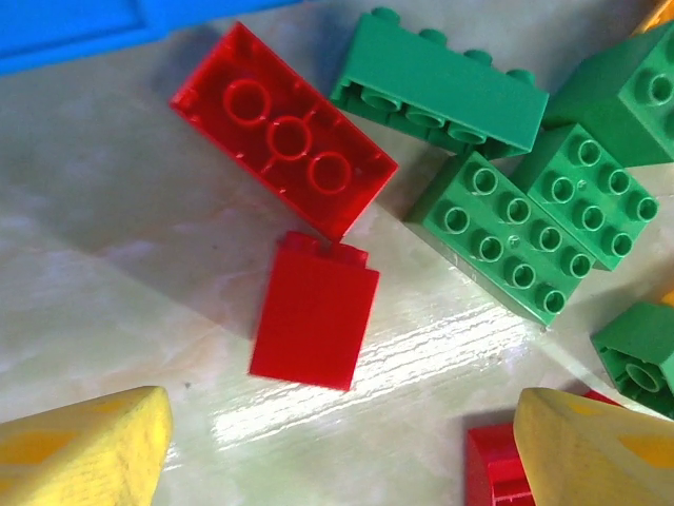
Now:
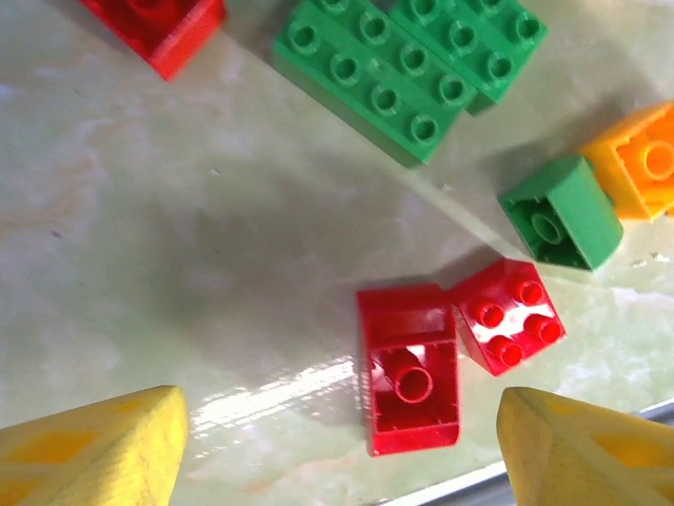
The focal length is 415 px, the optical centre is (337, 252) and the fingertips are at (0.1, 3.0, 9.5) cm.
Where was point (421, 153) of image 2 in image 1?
[547, 319]
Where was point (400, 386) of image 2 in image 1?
out of view
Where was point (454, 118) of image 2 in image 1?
[576, 286]
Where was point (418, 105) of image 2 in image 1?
[547, 276]
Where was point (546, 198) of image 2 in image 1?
[656, 365]
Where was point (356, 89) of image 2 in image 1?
[497, 264]
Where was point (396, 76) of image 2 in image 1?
[531, 251]
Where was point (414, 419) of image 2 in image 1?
out of view
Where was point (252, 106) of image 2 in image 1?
[380, 260]
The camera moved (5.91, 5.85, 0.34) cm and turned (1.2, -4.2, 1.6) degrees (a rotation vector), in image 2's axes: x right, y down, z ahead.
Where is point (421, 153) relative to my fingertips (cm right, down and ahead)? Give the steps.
In image 1: (547, 319)
Lens distortion: small
Corrected for the turn = (547, 319) rotated by (-1.2, 4.2, -1.6) degrees = (590, 324)
Parallax in y = 324 − 153 = 171 px
Pixels from centre = 324 − 252 = 72 px
Depth = (focal length × move down − pixels from centre × move ahead) / parallax = (415 × 5.85 − 72 × 0.34) / 171 = (2427.75 − 24.48) / 171 = 2403.27 / 171 = 14.1 cm
Right of the camera = (x − centre x) × depth / focal length = (421 − 337) × 14.1 / 415 = 2.9 cm
Down from the camera = (y − centre y) × depth / focal length = (153 − 252) × 14.1 / 415 = -3.4 cm
Offset = (right, down, depth) − fingertips = (2.9, -3.4, 14.1) − (0.1, 3.0, 9.5) = (2.8, -6.4, 4.6) cm
Between the fingers? no
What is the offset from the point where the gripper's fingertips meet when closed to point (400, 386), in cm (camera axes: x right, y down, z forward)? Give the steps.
In image 1: out of view, so can't triangulate
Estimated depth ≈ 14.5 cm
Right of the camera = (x − centre x) × depth / focal length = (400 − 337) × 14.5 / 415 = 2.2 cm
Down from the camera = (y − centre y) × depth / focal length = (386 − 252) × 14.5 / 415 = 4.7 cm
Offset = (right, down, depth) − fingertips = (2.2, 4.7, 14.5) − (0.1, 3.0, 9.5) = (2.1, 1.7, 5.0) cm
Between the fingers? no
